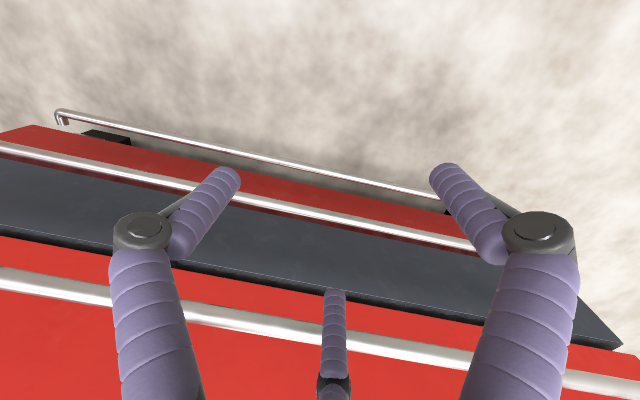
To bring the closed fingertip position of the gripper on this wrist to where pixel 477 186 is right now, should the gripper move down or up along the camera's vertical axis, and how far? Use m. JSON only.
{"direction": "up", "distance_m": 0.018}

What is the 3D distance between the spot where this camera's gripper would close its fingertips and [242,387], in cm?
29.7

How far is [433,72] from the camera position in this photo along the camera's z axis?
75.5cm

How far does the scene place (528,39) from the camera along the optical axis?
69.7 cm

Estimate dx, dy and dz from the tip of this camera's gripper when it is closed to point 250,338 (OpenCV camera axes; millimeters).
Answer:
(-107, 186, 219)

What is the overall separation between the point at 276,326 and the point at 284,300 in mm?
147

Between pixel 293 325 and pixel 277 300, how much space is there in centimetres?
14.5

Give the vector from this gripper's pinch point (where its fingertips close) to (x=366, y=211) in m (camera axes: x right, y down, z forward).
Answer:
(0.126, 0.020, 0.562)

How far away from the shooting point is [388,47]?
28.63 inches

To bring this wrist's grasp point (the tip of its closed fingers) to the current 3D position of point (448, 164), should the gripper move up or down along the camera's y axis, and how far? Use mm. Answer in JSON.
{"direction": "up", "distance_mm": 28}

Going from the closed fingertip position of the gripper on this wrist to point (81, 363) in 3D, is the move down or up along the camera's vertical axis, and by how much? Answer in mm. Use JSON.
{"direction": "down", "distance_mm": 180}

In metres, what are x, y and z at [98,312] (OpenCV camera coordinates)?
(-0.306, 0.155, 0.334)

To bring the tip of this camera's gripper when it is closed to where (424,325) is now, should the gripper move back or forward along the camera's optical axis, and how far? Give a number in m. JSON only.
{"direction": "forward", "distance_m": 0.298}

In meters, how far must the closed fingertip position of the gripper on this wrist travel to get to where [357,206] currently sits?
0.583

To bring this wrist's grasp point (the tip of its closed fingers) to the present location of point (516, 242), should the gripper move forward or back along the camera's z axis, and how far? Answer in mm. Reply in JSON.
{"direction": "back", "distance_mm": 68}

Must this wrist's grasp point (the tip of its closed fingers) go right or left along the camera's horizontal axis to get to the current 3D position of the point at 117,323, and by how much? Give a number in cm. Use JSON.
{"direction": "left", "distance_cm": 5.4}

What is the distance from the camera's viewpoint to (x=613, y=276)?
1175mm

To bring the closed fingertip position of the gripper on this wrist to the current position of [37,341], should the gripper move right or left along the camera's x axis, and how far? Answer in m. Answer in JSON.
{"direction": "left", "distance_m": 0.351}

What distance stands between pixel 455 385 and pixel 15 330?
0.588m

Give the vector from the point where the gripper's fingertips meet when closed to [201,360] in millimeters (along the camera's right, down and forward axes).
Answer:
(-161, 195, 185)
